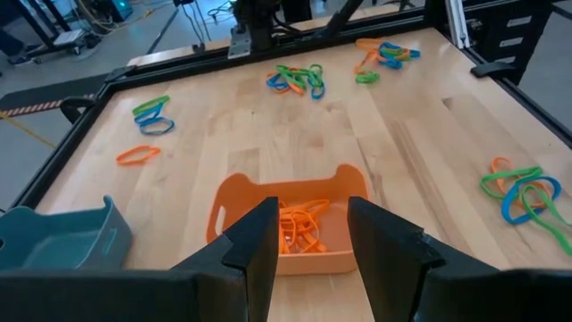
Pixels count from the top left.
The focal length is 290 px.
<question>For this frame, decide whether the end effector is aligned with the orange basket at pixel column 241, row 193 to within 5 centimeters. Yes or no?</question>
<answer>No</answer>
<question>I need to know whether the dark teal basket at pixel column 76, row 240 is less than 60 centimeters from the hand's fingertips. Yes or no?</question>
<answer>Yes</answer>
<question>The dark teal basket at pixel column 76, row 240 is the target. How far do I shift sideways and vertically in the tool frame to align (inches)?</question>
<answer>11.1 to the left, 6.3 down</answer>
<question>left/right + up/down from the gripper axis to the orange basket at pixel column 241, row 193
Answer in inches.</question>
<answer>2.5 to the left, 3.5 down</answer>
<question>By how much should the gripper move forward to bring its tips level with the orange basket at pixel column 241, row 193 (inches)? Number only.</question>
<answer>7.9</answer>
